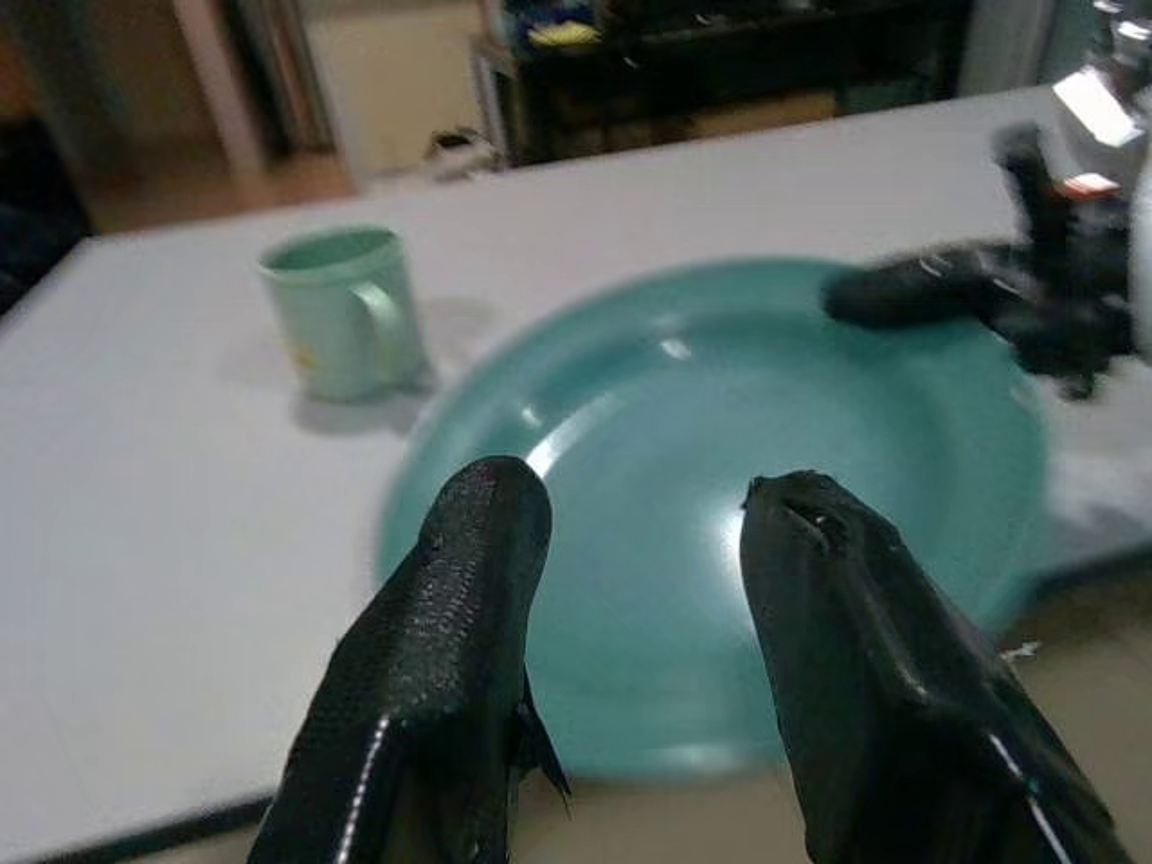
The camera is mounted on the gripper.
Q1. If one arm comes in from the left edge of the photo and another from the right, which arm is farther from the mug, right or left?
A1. right

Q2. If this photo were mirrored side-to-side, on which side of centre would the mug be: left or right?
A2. right

